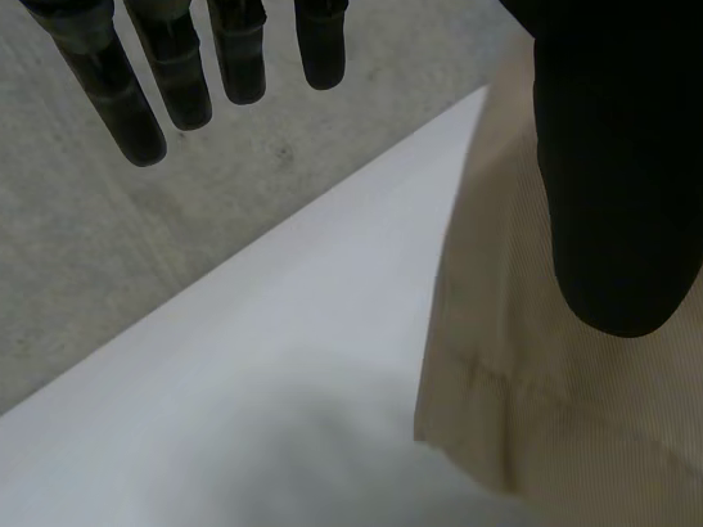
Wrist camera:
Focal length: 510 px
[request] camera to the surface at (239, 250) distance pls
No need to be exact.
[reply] 0.63 metres
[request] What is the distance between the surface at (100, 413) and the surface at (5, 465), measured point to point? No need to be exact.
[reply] 0.08 metres
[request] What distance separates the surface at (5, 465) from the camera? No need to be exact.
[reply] 0.36 metres
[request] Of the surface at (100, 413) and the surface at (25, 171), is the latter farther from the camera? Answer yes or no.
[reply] yes
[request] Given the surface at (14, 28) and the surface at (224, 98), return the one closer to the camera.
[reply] the surface at (14, 28)
